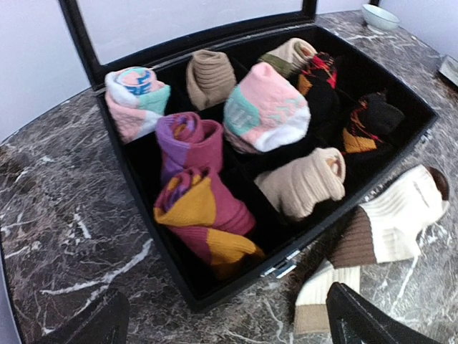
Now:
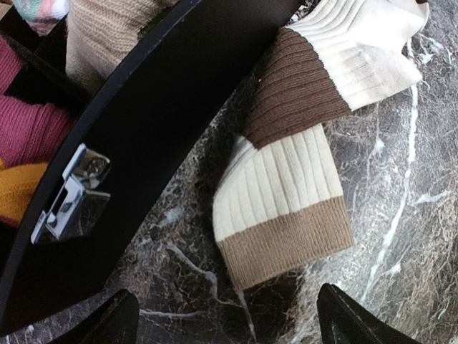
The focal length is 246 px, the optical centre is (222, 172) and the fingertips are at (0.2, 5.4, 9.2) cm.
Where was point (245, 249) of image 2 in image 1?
[306, 314]
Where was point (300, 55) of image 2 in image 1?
[363, 227]
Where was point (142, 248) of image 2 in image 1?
[248, 297]
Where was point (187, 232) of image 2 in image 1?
[277, 297]
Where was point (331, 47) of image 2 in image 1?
[379, 226]
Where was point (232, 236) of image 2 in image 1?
[303, 305]
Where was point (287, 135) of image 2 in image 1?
[347, 267]
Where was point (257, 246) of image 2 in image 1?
[311, 314]
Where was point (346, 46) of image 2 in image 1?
[387, 227]
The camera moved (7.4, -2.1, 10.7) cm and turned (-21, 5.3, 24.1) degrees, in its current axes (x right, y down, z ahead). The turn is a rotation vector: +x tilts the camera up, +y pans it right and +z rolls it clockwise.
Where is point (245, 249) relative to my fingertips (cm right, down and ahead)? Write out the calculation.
Match in image 1: (306, 314)
Lens distortion: too large to triangulate
Depth ≈ 11.0 cm
Right of the camera = (x - centre x) × depth / focal length = (245 - 222) × 11.0 / 246 = 1.0 cm
Down from the camera = (y - centre y) × depth / focal length = (249 - 172) × 11.0 / 246 = 3.4 cm
Offset = (right, down, depth) - fingertips = (1.0, 3.4, 11.0) - (0.2, 5.4, 9.2) = (0.8, -2.0, 1.8) cm
Between the fingers? no
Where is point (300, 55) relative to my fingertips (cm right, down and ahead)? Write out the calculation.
Match in image 1: (363, 227)
Lens distortion: too large to triangulate
Depth ≈ 11.4 cm
Right of the camera ≈ 4.0 cm
Down from the camera ≈ -6.1 cm
Offset = (right, down, depth) - fingertips = (4.0, -6.1, 11.4) - (0.2, 5.4, 9.2) = (3.8, -11.5, 2.2) cm
Between the fingers? no
